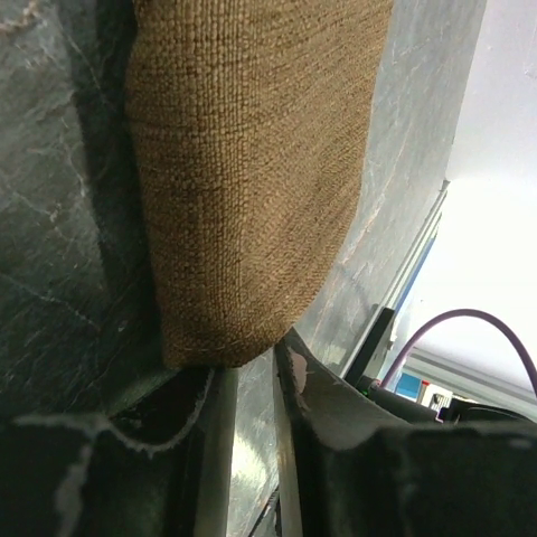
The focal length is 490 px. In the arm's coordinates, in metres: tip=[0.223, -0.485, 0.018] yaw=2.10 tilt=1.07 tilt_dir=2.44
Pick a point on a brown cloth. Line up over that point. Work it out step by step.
Brown cloth: at (252, 73)
Going straight down, the gripper lands at: (230, 322)
Offset right in the picture: about -0.031 m, after correcting for the viewing angle (in raw pixels, the point is right of the landing spot)
Offset up in the picture: about 0.082 m
Picture right, in the arm's axes = (cos(yaw), sin(yaw)) = (cos(2.10), sin(2.10)) = (-0.505, 0.863)
Picture up, in the arm's axes = (-sin(yaw), cos(yaw)) = (-0.863, -0.505)
Move = offset right * picture right + offset up * picture up = -0.031 * (-0.505, 0.863) + 0.082 * (-0.863, -0.505) = (-0.055, -0.068) m
Target = tip + move = (0.223, -0.485) + (-0.055, -0.068) = (0.168, -0.553) m
Distance to move = sqrt((-0.055)^2 + (-0.068)^2) = 0.087 m
Lined up before moving (within 0.02 m)? 0.087 >= 0.02, so no
